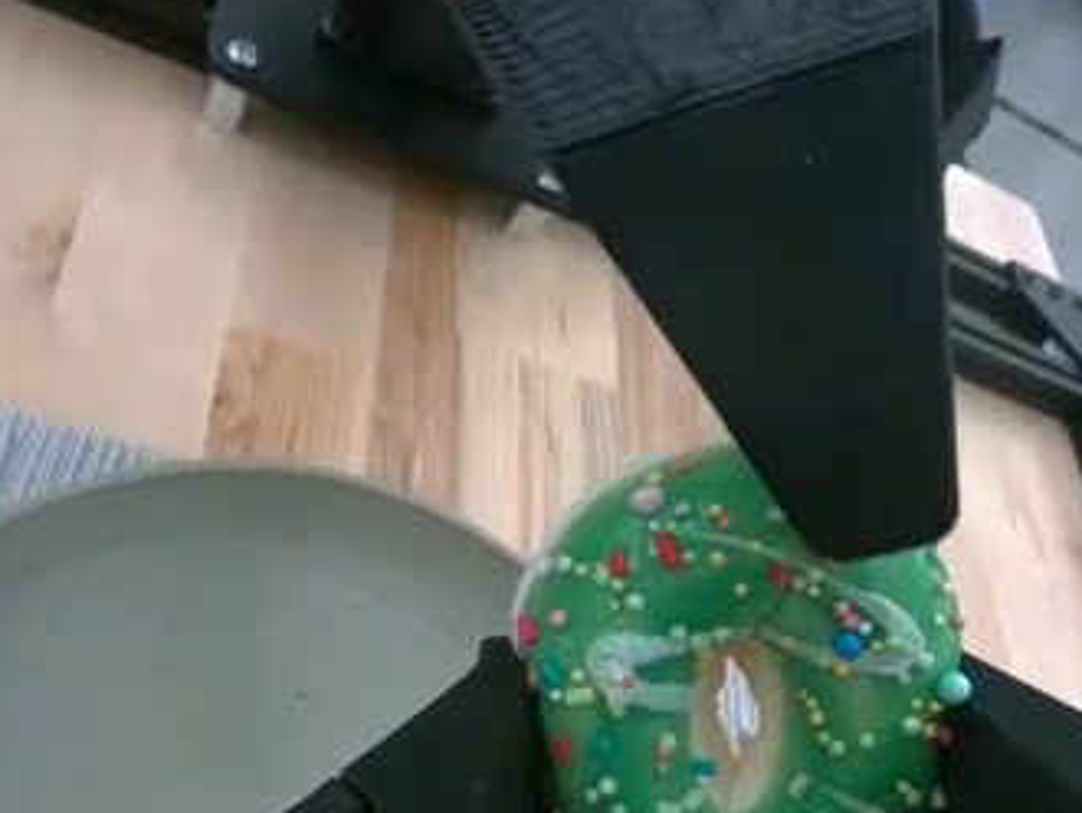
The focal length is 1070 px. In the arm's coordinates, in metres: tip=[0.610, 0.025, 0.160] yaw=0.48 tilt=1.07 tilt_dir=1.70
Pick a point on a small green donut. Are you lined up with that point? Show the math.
Small green donut: at (742, 719)
Spot straight below the gripper: (730, 678)
Error right in the picture ≈ -0.008 m
Error up in the picture ≈ -0.011 m
Picture right, in the arm's axes = (cos(yaw), sin(yaw)) = (cos(0.48), sin(0.48)) = (0.887, 0.462)
Picture up, in the arm's axes = (-sin(yaw), cos(yaw)) = (-0.462, 0.887)
Move = error right × picture right + error up × picture up = -0.008 × (0.887, 0.462) + (-0.011) × (-0.462, 0.887) = (-0.002, -0.013) m
Goal = tip + move = (0.610, 0.025) + (-0.002, -0.013) = (0.608, 0.012) m
Distance to move = √((-0.002)² + (-0.013)²) = 0.013 m
Lined up (within 0.02 m)? 0.013 < 0.02, so yes
